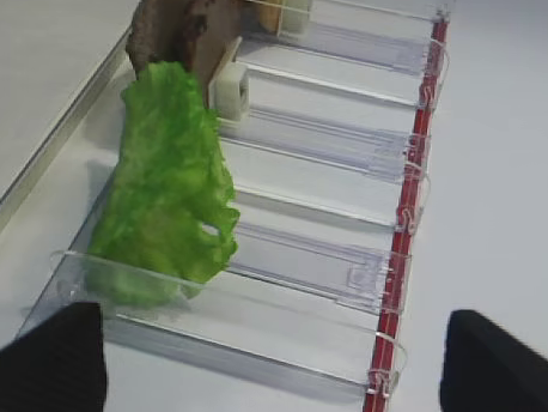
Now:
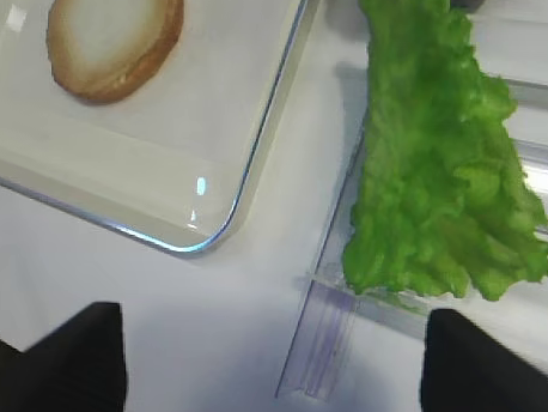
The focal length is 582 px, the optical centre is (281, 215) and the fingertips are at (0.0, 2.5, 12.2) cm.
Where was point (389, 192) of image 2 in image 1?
[132, 188]
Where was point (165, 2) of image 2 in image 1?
out of view
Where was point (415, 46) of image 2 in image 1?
[161, 101]
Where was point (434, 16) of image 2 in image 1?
[177, 80]
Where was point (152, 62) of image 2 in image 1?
out of view
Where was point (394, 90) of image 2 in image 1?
[142, 131]
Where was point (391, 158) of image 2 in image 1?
[137, 168]
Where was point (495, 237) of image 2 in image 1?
[203, 220]
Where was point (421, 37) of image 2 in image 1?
[166, 96]
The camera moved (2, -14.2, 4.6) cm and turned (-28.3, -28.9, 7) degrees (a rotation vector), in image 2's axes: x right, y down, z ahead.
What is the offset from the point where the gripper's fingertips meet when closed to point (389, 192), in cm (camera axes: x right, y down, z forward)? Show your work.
Match in image 1: (132, 188)
Lens distortion: small
Without the rotation = (132, 188) rotated by (28.3, 28.9, -7) degrees = (415, -137)
Shift in y = -137 - 192 = -329 px
Pixels from centre = -137 - 215 = -352 px
Depth = (focal length * move down - pixels from centre * move ahead) / shift = (582 * (-14.2) - (-352) * 4.6) / (-329) = (-8264.4 - (-1619.2)) / (-329) = -6645.2 / (-329) = 20.2 cm
Right of the camera = (x - centre x) * depth / focal length = (389 - 281) * 20.2 / 582 = 3.7 cm
Down from the camera = (y - centre y) * depth / focal length = (192 - 215) * 20.2 / 582 = -0.8 cm
Offset = (right, down, depth) - fingertips = (3.7, -0.8, 20.2) - (0.0, 2.5, 12.2) = (3.7, -3.3, 8.0) cm
Would the fingertips close on that exact spot? no
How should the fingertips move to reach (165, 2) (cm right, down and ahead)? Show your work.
Match in image 1: out of view, so can't triangulate
Depth by eye: about 32.6 cm
Right of the camera = (x - centre x) * depth / focal length = (165 - 281) * 32.6 / 582 = -6.5 cm
Down from the camera = (y - centre y) * depth / focal length = (2 - 215) * 32.6 / 582 = -11.9 cm
Offset = (right, down, depth) - fingertips = (-6.5, -11.9, 32.6) - (0.0, 2.5, 12.2) = (-6.5, -14.4, 20.4) cm
Would the fingertips close on that exact spot? no
